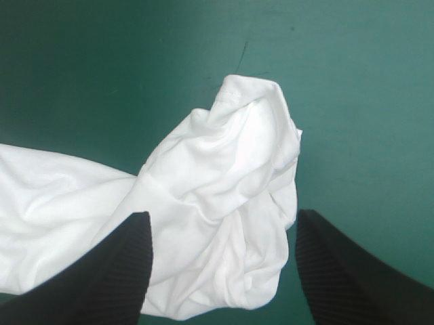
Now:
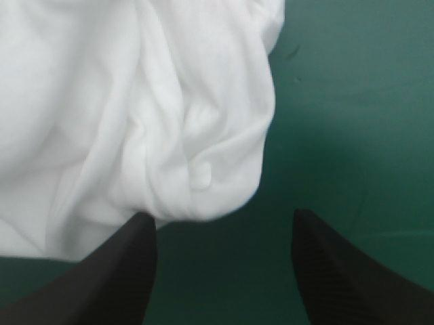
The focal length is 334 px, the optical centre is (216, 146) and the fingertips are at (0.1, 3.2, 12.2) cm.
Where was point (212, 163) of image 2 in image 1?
[253, 277]
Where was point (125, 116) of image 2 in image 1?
[220, 257]
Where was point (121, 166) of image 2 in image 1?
[214, 278]
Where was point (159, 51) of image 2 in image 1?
[238, 229]
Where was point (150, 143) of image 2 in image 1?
[228, 268]
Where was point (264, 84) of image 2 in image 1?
[283, 246]
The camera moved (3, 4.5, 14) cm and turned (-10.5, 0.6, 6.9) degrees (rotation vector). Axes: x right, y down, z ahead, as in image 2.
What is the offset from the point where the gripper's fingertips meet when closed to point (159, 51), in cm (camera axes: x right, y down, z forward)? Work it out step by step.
Match in image 1: (238, 229)
Lens distortion: small
Without the rotation = (238, 229) rotated by (10.5, -0.6, -6.9) degrees = (240, 163)
Shift in y = 163 - 51 = 112 px
Pixels from centre = 163 - 146 = 17 px
Depth = (focal length * move down - pixels from centre * move ahead) / shift = (334 * 4.5 - 17 * 14) / 112 = (1503 - 238) / 112 = 1265 / 112 = 11.3 cm
Right of the camera = (x - centre x) * depth / focal length = (159 - 216) * 11.3 / 334 = -1.9 cm
Down from the camera = (y - centre y) * depth / focal length = (51 - 146) * 11.3 / 334 = -3.2 cm
Offset = (right, down, depth) - fingertips = (-1.9, -3.2, 11.3) - (0.1, 3.2, 12.2) = (-2.0, -6.4, -0.9) cm
Between the fingers? no
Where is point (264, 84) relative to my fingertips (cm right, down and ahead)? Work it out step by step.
Match in image 1: (283, 246)
Lens distortion: small
Without the rotation = (283, 246) rotated by (10.5, -0.6, -6.9) degrees = (285, 174)
Shift in y = 174 - 84 = 90 px
Pixels from centre = 174 - 146 = 28 px
Depth = (focal length * move down - pixels from centre * move ahead) / shift = (334 * 4.5 - 28 * 14) / 90 = (1503 - 392) / 90 = 1111 / 90 = 12.3 cm
Right of the camera = (x - centre x) * depth / focal length = (264 - 216) * 12.3 / 334 = 1.8 cm
Down from the camera = (y - centre y) * depth / focal length = (84 - 146) * 12.3 / 334 = -2.3 cm
Offset = (right, down, depth) - fingertips = (1.8, -2.3, 12.3) - (0.1, 3.2, 12.2) = (1.7, -5.5, 0.1) cm
Between the fingers? no
